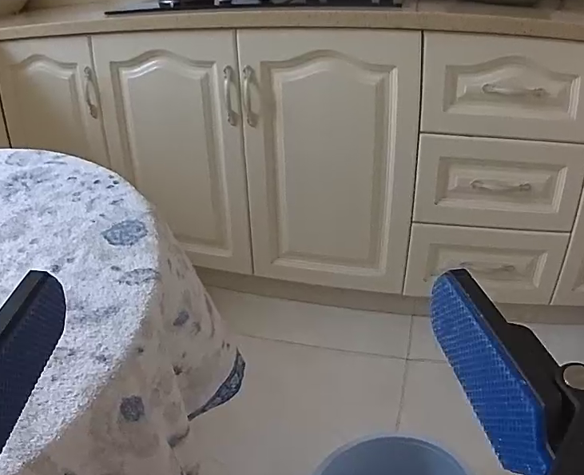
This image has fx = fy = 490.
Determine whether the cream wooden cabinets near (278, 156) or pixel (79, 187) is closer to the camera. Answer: pixel (79, 187)
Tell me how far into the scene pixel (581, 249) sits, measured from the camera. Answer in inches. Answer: 41.8 inches
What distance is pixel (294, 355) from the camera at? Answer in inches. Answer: 47.4 inches
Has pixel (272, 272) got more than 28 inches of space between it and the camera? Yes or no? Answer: yes
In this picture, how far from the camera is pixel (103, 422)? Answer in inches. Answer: 10.0 inches
